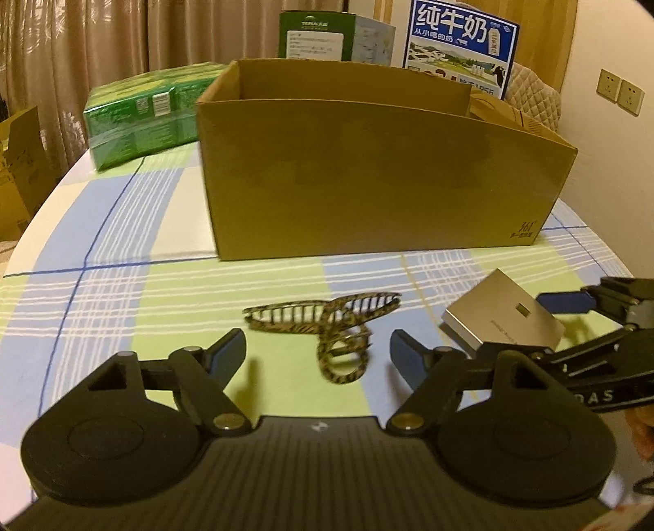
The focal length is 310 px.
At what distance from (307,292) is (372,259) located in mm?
66

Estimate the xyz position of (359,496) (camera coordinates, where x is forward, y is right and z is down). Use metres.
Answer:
(0.040, 0.007, 0.040)

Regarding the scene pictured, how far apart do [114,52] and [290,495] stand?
5.179 feet

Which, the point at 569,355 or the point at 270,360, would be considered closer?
the point at 569,355

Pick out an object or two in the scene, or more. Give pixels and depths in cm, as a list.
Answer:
- blue milk carton box [462, 44]: 44.2 cm
- large open cardboard box [368, 184]: 20.6 cm
- green wrapped pack [143, 119]: 33.1 cm
- green box [319, 34]: 36.0 cm
- checked tablecloth [122, 286]: 20.9 cm

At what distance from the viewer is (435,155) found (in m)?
0.195

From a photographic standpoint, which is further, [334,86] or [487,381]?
[334,86]

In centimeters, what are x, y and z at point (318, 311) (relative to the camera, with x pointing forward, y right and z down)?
(21.0, 0.0, 3.5)

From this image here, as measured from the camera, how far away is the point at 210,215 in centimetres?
20.7

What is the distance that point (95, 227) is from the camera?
0.257 meters

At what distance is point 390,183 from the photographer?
20.8 centimetres

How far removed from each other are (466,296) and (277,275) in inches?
5.60

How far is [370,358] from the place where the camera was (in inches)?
7.32

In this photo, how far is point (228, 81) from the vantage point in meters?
0.236

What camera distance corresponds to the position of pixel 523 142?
19.1 centimetres

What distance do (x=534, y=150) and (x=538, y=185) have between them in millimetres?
43

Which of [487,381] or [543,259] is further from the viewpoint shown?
[543,259]

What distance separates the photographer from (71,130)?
3.439 ft
